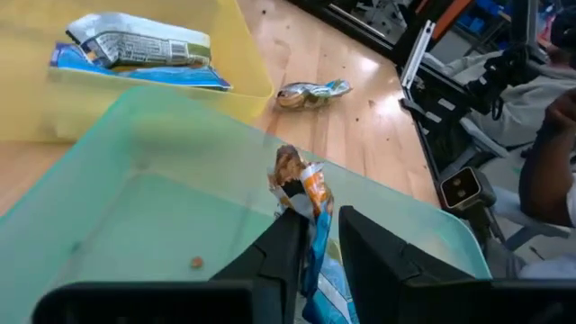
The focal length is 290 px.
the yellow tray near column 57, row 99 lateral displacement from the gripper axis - 0.144 meters left
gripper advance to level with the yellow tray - 0.071 meters
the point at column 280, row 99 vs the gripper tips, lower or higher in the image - higher
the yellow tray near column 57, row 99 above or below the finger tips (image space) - above
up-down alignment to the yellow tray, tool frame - 0.034 meters up
